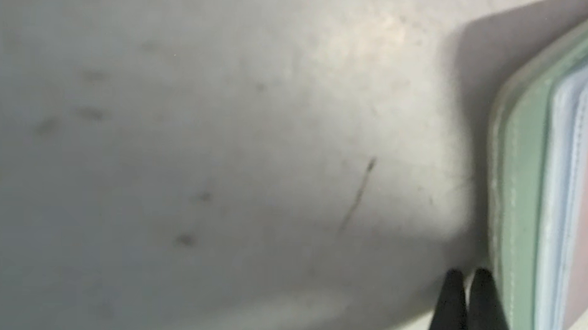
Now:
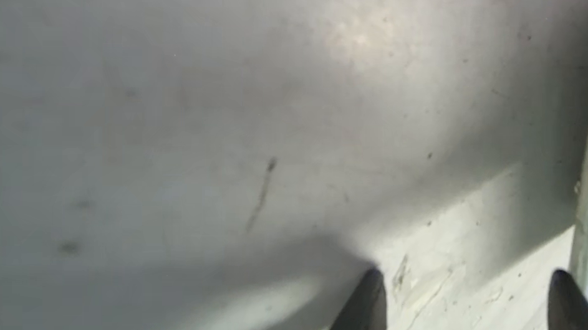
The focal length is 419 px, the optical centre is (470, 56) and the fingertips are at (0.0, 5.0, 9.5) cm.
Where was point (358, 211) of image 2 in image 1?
[439, 214]
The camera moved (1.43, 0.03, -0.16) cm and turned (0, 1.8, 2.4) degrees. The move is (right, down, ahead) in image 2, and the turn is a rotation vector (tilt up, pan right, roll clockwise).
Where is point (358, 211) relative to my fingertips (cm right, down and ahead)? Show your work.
Match in image 1: (439, 214)
Lens distortion: small
Without the rotation = (439, 214) rotated by (0, -1.8, -2.4) degrees = (432, 216)
Parallax in x = 432 - 358 = 74 px
Pixels from centre = 432 - 470 = -38 px
Depth = (focal length * move right - pixels from centre * move ahead) / parallax = (419 * 1.43 - (-38) * (-0.16)) / 74 = (599.17 - 6.08) / 74 = 593.09 / 74 = 8.0 cm
Right of the camera ~ -2.1 cm
Down from the camera ~ 2.8 cm
From the fingertips = (right, down, depth) - fingertips = (-2.1, 2.8, 8.0) - (0.0, 5.0, 9.5) = (-2.1, -2.2, -1.5) cm
Between the fingers? no
